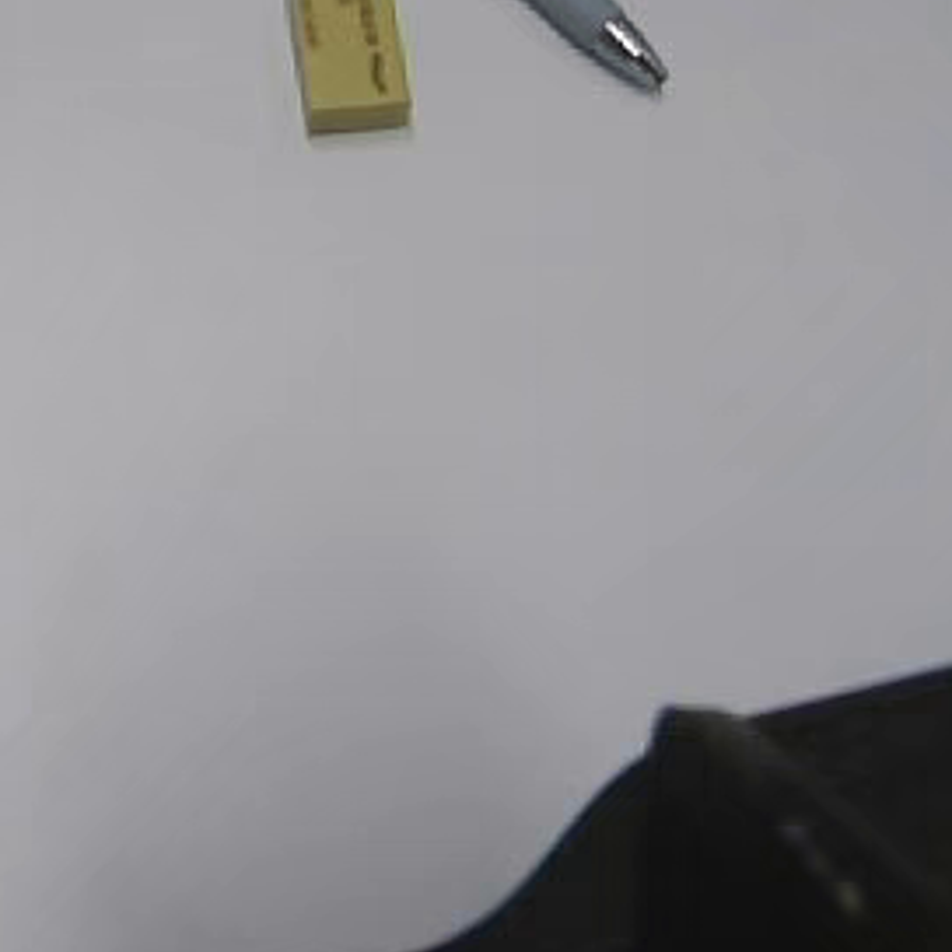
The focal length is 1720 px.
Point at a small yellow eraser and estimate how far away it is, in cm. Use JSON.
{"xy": [351, 68], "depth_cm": 35.2}
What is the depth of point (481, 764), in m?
0.314
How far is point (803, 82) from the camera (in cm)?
36.8
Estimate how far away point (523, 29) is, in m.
0.370
